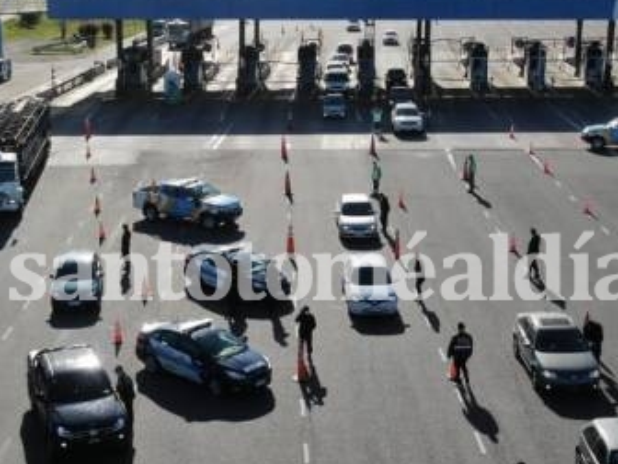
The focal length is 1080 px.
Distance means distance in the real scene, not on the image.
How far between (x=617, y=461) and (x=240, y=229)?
2027 centimetres

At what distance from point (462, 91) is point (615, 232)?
32779 millimetres

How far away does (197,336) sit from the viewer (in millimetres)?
23916

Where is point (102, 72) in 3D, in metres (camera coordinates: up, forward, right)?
(11.47, 78.62, -14.94)

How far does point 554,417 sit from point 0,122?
31129mm

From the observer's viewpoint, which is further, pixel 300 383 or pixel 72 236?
pixel 72 236

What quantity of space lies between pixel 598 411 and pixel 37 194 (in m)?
26.1

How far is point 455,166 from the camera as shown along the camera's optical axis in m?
46.1

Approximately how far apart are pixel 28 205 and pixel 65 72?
41.6 m

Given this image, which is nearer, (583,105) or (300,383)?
(300,383)

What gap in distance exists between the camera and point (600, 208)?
127 feet

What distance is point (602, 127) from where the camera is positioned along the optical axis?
49.1m

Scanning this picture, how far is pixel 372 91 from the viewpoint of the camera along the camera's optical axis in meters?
65.7

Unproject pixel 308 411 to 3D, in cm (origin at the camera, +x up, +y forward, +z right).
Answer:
(-374, 2240, -2)

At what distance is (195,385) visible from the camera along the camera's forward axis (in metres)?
23.8

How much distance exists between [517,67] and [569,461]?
6123cm

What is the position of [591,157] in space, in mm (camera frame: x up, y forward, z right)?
(3290, 47697, 12487)

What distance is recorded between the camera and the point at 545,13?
200 feet

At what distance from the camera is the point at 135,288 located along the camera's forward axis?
30556 mm

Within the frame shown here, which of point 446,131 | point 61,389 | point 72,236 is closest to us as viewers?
point 61,389

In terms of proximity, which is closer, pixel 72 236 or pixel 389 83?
pixel 72 236

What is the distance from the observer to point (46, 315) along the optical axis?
28.3 metres

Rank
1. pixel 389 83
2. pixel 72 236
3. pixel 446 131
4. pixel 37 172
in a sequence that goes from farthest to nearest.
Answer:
pixel 389 83
pixel 446 131
pixel 37 172
pixel 72 236
